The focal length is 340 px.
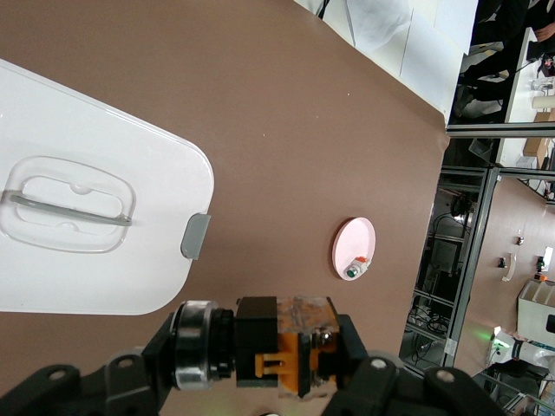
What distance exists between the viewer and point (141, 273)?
426 millimetres

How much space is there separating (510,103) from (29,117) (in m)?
1.969

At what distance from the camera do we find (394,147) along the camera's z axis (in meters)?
1.019

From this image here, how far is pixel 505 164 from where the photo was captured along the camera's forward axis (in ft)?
5.432

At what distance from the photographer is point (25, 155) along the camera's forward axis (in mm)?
330

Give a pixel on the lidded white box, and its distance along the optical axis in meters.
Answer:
[88, 113], 0.360 meters

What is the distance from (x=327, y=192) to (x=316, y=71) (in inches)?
11.36

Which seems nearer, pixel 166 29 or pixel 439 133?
pixel 166 29

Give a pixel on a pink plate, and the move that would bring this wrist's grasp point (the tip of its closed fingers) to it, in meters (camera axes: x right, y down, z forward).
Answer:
(351,238), offset (0.208, 0.013, 0.768)

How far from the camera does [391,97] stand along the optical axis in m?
0.966

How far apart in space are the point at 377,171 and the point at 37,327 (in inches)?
33.75

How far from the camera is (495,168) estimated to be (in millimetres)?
1624

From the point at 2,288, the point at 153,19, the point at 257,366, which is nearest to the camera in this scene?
the point at 257,366

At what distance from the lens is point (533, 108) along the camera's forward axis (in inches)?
71.89

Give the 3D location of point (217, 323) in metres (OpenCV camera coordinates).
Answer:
(-0.025, 0.045, 0.134)

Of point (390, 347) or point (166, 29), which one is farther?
point (390, 347)

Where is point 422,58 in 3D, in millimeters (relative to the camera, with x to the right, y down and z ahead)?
(446, -480, 1044)

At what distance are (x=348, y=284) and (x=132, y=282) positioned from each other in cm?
68.8

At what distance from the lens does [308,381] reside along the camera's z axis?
125 millimetres
